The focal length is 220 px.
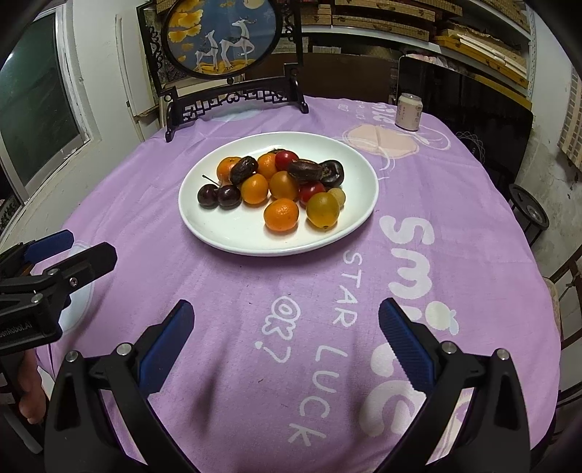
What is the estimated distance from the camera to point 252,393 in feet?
0.47

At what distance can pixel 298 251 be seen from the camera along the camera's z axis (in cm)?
19.5

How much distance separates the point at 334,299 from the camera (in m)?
0.20

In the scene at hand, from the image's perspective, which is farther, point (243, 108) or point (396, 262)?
point (243, 108)

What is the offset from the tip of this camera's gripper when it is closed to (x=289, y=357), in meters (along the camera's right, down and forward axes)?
(0.000, 0.061, 0.035)

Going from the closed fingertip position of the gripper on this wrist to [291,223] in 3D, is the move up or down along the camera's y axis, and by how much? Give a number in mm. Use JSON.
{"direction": "up", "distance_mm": 51}

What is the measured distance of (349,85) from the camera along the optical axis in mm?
961

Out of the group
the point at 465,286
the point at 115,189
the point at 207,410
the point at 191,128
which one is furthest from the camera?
the point at 191,128

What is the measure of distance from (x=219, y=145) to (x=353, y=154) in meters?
0.27

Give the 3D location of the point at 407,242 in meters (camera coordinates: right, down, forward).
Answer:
(0.137, 0.006, 0.231)

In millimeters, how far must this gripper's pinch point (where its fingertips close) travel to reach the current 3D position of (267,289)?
82

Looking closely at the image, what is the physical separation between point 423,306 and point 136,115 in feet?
5.54

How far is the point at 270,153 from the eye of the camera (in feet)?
0.94

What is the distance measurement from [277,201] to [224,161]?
11.6 cm

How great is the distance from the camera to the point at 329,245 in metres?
0.24

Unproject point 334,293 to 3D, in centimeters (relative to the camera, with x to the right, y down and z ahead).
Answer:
(4.3, 5.1, 20.0)

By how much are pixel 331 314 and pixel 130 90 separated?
5.369ft

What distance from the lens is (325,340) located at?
0.564 ft

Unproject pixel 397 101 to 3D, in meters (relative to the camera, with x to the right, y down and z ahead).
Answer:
(0.587, -0.735, 0.941)

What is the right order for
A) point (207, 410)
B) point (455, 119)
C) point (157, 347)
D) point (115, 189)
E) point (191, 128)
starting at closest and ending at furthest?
1. point (157, 347)
2. point (207, 410)
3. point (115, 189)
4. point (191, 128)
5. point (455, 119)

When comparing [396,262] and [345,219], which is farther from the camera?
[345,219]

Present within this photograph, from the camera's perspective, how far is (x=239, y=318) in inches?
7.45

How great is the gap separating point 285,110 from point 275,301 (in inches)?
21.44

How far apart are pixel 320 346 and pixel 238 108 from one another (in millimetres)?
622

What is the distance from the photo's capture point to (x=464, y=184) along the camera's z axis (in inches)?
11.55

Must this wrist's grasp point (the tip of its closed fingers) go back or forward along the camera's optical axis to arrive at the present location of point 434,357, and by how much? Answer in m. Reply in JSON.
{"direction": "back", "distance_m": 0.070}

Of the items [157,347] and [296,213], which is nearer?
[157,347]
